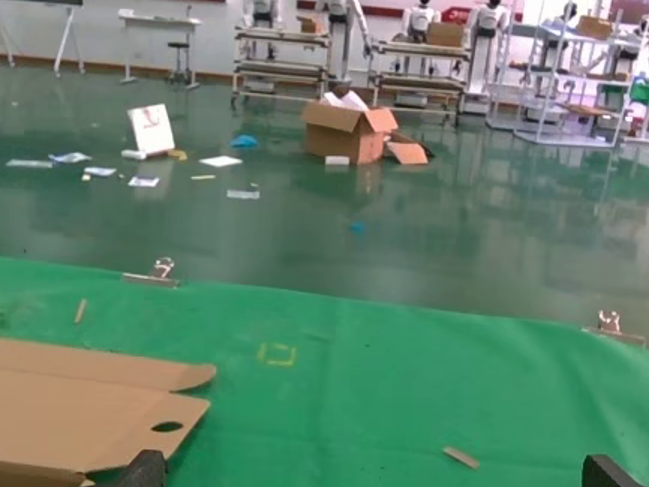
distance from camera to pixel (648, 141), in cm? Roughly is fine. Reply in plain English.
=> Pixel (648, 141) has a depth from the camera of 515 cm.
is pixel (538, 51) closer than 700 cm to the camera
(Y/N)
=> Y
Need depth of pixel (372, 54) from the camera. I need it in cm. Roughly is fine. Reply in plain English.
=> Looking through the camera, pixel (372, 54) is about 588 cm away.
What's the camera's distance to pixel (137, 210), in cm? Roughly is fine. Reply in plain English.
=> From where the picture was taken, pixel (137, 210) is about 313 cm away.
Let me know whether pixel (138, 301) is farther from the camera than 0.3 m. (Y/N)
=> Y
